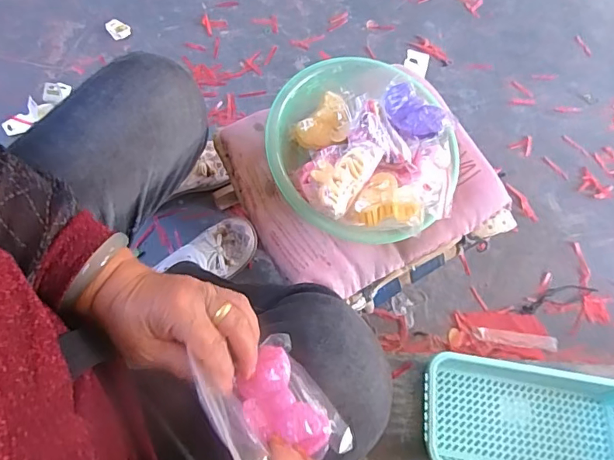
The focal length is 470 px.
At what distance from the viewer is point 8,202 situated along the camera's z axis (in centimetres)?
32.1

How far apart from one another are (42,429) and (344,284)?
36.9 cm

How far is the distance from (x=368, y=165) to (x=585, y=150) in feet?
2.355

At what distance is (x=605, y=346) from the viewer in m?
0.930

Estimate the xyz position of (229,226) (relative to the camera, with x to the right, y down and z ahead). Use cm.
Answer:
(-13.7, -1.0, 80.0)

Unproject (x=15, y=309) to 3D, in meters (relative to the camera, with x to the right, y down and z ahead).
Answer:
(-0.173, 0.047, 0.266)

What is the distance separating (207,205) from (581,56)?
3.069ft

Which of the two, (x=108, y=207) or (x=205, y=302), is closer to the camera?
(x=205, y=302)

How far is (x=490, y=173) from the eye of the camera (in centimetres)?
67.2

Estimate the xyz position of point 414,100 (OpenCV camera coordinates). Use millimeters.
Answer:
(130, -163, 579)

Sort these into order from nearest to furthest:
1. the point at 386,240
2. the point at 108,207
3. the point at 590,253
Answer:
the point at 108,207 → the point at 386,240 → the point at 590,253

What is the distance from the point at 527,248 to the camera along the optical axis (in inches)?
37.57

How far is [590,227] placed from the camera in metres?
0.993

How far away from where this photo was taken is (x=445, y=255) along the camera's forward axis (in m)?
0.639

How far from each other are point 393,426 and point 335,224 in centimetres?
27.3

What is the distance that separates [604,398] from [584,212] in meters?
0.447

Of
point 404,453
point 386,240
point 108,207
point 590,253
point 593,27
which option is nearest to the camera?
point 108,207

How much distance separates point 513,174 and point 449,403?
53.1 centimetres

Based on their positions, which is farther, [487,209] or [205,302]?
[487,209]

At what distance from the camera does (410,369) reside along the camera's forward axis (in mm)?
662

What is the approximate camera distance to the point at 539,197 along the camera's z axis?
0.990 meters

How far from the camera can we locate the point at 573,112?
3.494 ft

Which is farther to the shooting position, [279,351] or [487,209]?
[487,209]
